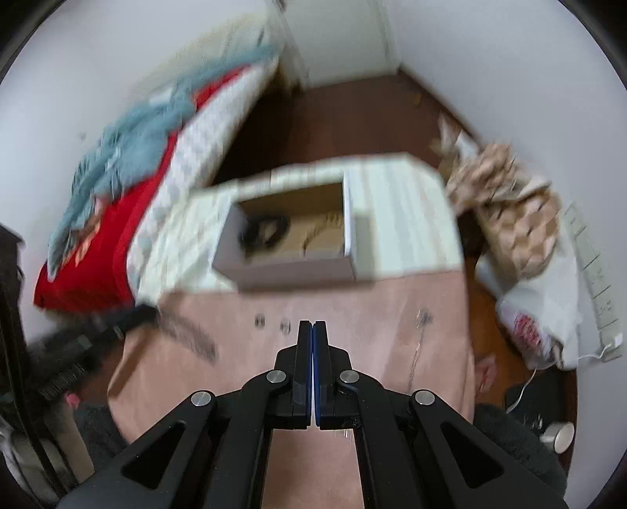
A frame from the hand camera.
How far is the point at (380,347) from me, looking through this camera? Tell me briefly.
Somewhere near 0.257 m.
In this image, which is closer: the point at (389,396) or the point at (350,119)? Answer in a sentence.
The nearer one is the point at (389,396).
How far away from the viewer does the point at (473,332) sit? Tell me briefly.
Roughly 0.580 m.
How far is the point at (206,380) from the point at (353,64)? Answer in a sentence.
My estimate is 2.428 m.
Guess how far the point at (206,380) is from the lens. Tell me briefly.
About 0.294 m.
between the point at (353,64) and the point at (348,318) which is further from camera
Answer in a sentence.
The point at (353,64) is the farther one.
